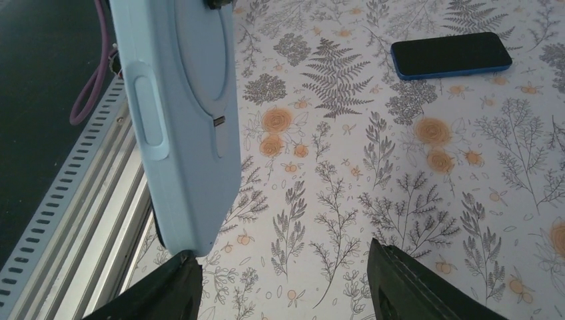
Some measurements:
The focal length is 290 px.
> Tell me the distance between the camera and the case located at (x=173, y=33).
80mm
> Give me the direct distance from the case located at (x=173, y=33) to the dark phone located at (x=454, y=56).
425mm
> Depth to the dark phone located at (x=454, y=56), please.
392mm
